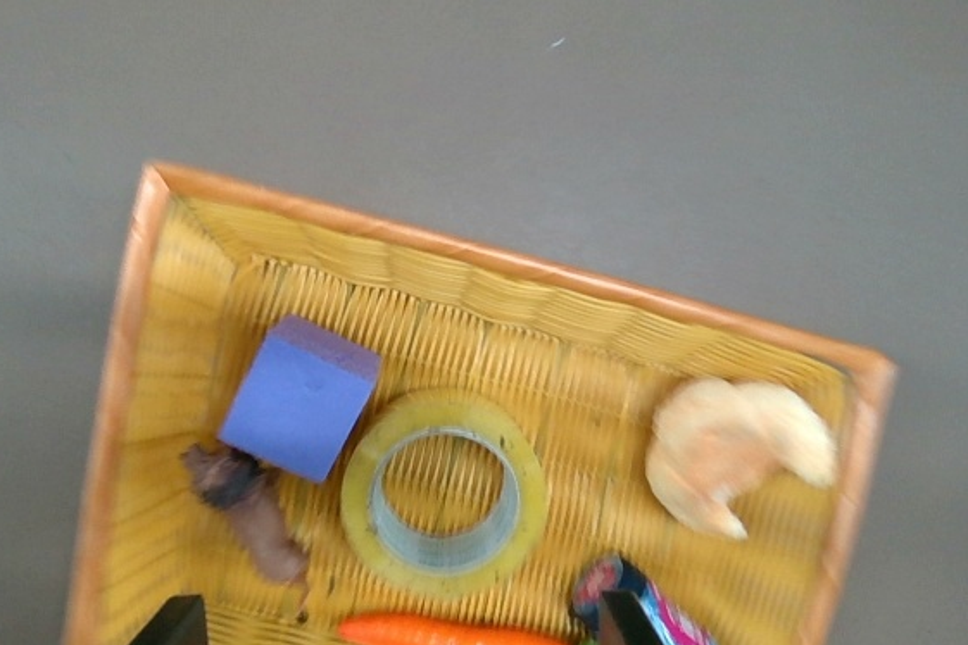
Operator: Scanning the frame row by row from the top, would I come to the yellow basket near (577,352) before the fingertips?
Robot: Yes.
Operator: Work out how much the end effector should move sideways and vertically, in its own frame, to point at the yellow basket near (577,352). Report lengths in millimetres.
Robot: Right 89 mm; up 37 mm.
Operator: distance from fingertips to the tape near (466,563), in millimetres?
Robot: 224 mm.
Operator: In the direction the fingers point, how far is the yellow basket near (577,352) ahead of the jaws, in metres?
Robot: 0.238 m.
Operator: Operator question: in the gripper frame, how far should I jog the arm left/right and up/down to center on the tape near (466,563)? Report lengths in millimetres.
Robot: Right 23 mm; down 80 mm.
